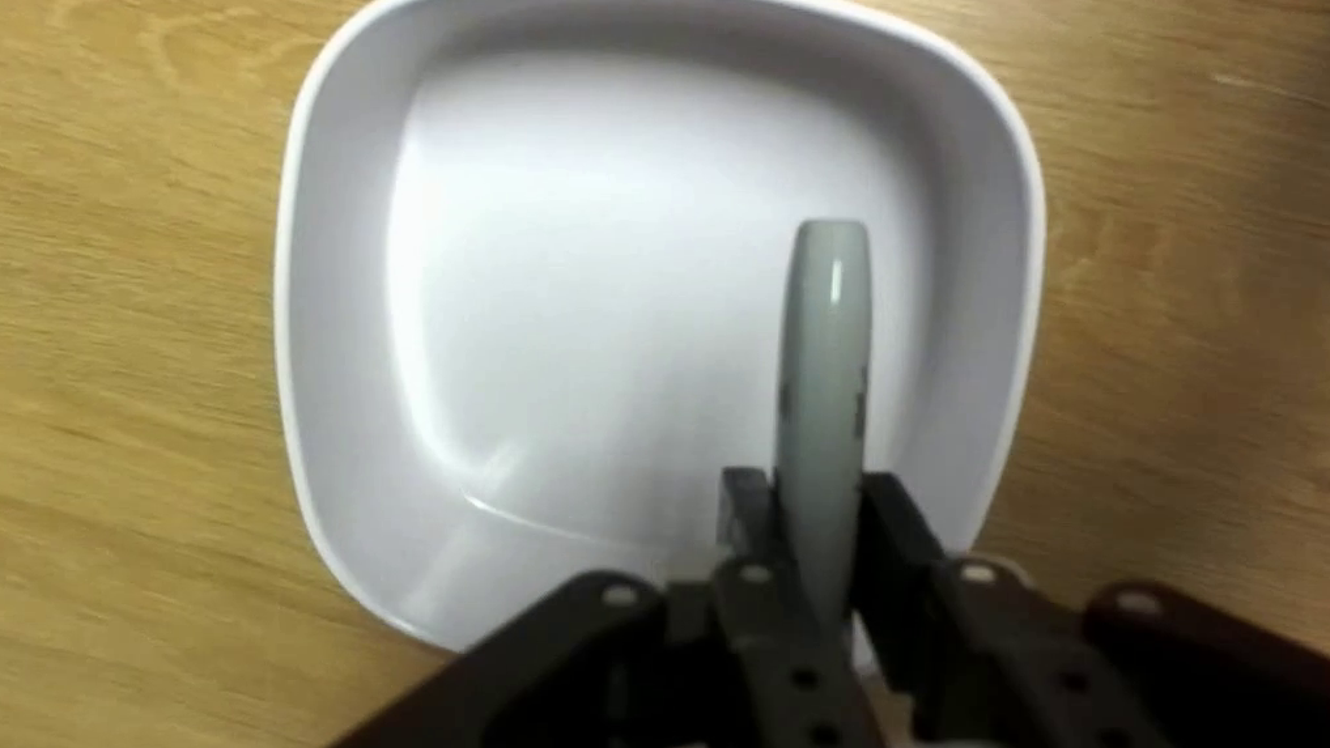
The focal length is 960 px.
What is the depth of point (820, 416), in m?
0.151
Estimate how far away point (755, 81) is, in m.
0.257
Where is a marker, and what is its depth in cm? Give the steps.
Position in the image: (823, 340)
Edge pixels: (777, 417), (864, 422)
Size in pixels = √((864 − 777)² + (422 − 417)²) = 87 px
Real size ≈ 1.4 cm
Distance from the camera = focal length × real size ÷ size in pixels = 960 × 1.4 ÷ 87 = 15.4 cm
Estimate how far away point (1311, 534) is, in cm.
28.5
